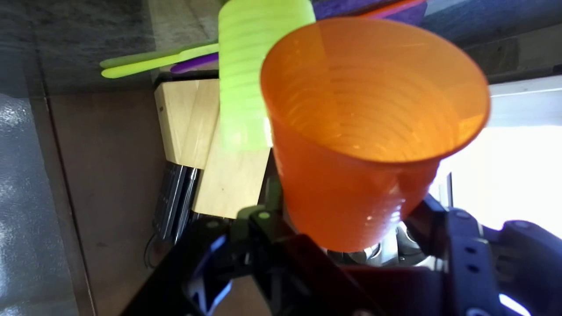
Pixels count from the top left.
Q: Depth reading at the surface at [545, 131]?
A: The camera is 0.483 m from the surface at [545, 131].
Q: Depth reading at the surface at [7, 76]?
A: The camera is 0.307 m from the surface at [7, 76].
Q: Depth reading at the surface at [517, 111]?
A: The camera is 0.489 m from the surface at [517, 111].
Q: Depth reading at the surface at [102, 22]?
A: The camera is 0.197 m from the surface at [102, 22].
Q: Depth reading at the surface at [499, 42]?
A: The camera is 0.454 m from the surface at [499, 42].
